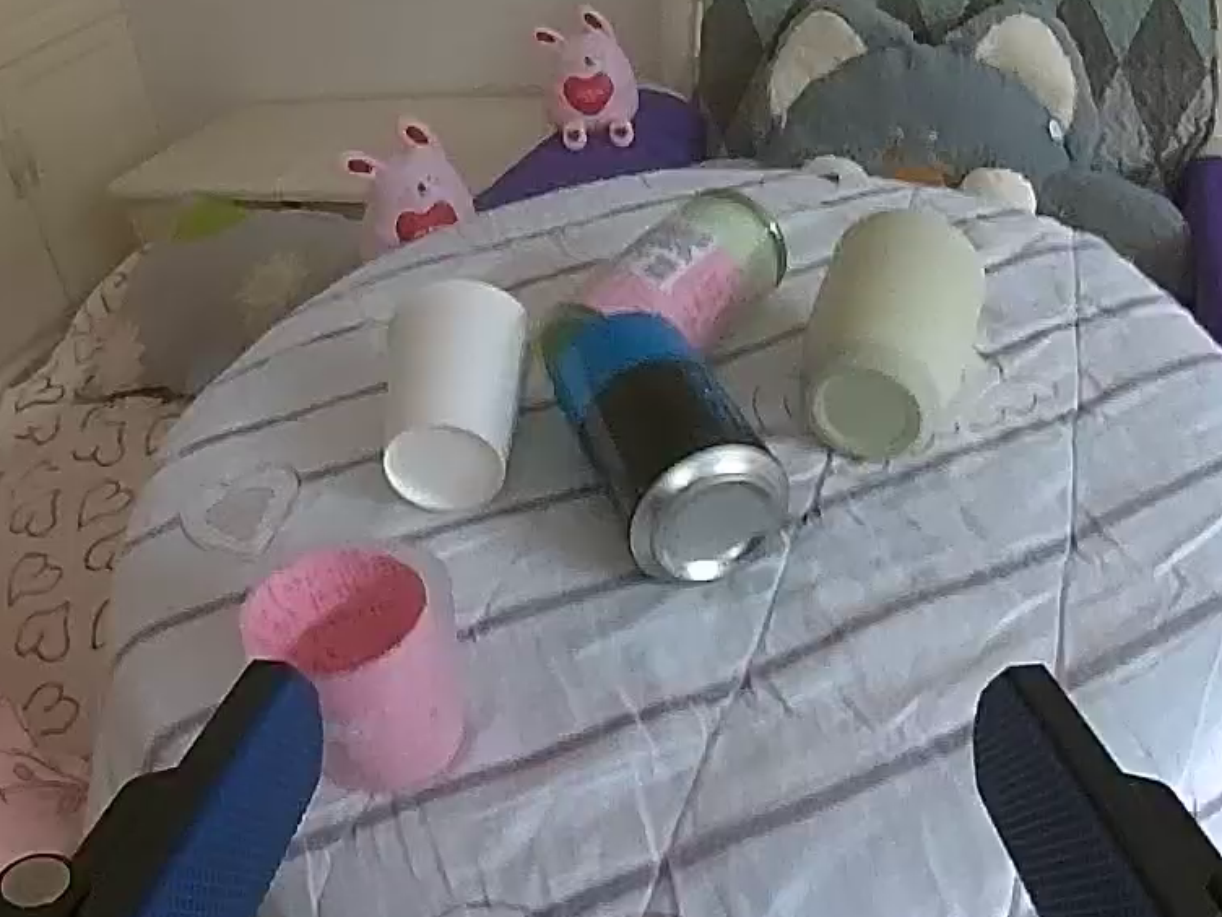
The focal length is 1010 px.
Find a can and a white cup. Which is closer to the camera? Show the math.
Can: pixel (693, 486), depth ≈ 36.0 cm
White cup: pixel (459, 334), depth ≈ 44.3 cm
Comparison: 36.0 < 44.3
Answer: can
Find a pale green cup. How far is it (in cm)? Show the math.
Location: (891, 334)
Opposite edges: (816, 306), (969, 360)
Apparent span = √((969 - 816)² + (360 - 306)²) = 162 px
Actual span ≈ 7.1 cm
Distance from the camera = focal length · actual span / apparent span = 1010 · 7.1 / 162 = 44.3 cm
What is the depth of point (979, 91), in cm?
102.6
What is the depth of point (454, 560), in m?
0.412
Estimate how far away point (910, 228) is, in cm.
45.0
